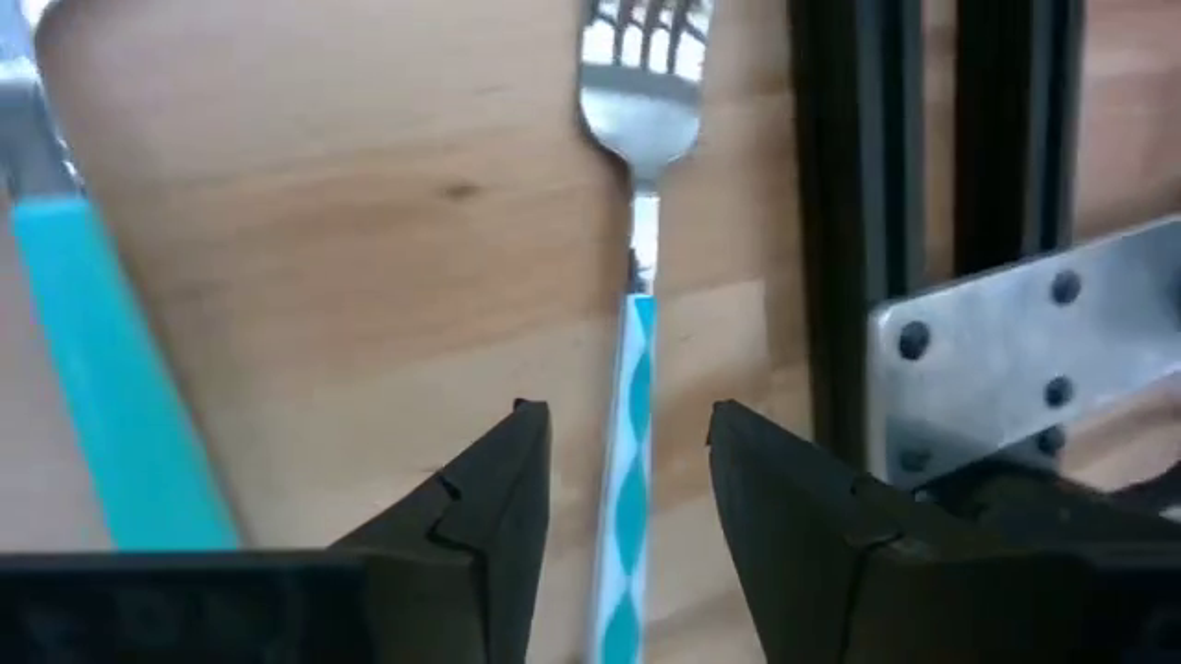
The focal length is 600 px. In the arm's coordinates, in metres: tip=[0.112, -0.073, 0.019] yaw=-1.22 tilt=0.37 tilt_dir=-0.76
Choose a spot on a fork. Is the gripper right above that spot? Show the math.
Fork: pixel (628, 369)
Spot straight below the gripper: (584, 383)
Offset right in the picture ≈ 0.010 m
Offset up in the picture ≈ 0.003 m
Picture right, in the arm's axes = (cos(yaw), sin(yaw)) = (cos(-1.22), sin(-1.22)) = (0.344, -0.939)
Picture up, in the arm's axes = (-sin(yaw), cos(yaw)) = (0.939, 0.344)
Move = offset right · picture right + offset up · picture up = 0.010 · (0.344, -0.939) + 0.003 · (0.939, 0.344) = (0.006, -0.008) m
Goal = tip + move = (0.112, -0.073) + (0.006, -0.008) = (0.118, -0.081) m
Length of the move = √(0.006² + (-0.008)²) = 0.010 m
Lined up (within 0.02 m)? 0.010 < 0.02, so yes
